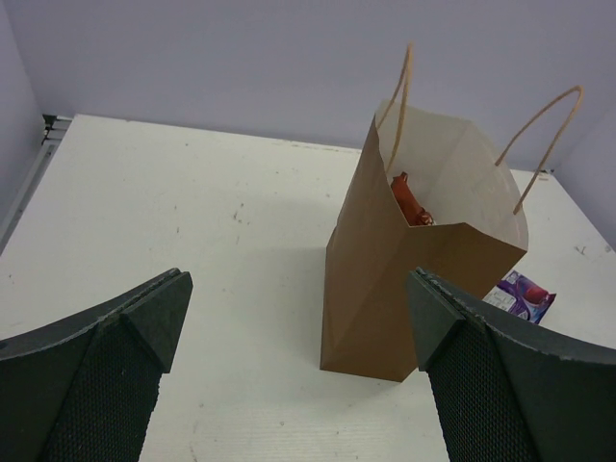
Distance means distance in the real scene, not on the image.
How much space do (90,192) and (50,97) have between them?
0.769ft

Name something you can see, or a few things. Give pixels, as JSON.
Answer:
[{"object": "bag", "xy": [399, 289]}]

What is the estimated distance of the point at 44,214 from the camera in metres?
0.534

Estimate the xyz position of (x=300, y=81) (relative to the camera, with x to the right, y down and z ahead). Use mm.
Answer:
(-25, -287, 703)

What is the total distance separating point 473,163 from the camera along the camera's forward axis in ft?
1.384

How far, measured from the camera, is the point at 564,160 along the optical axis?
968 millimetres

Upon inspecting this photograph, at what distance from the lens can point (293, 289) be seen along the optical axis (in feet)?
1.789

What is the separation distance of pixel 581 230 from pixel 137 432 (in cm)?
96.7

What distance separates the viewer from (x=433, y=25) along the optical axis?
65.6 centimetres

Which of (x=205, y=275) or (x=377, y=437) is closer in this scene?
(x=377, y=437)

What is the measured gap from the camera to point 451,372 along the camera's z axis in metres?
0.091

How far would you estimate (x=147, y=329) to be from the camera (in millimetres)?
117

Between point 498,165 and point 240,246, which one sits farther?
point 240,246

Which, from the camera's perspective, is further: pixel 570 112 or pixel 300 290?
pixel 570 112

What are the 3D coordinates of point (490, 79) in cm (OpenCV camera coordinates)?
(35.7, -31.3, 75.3)

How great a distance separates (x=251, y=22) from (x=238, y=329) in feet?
1.608

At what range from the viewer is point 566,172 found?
0.968 metres

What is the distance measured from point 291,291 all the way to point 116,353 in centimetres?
44.4
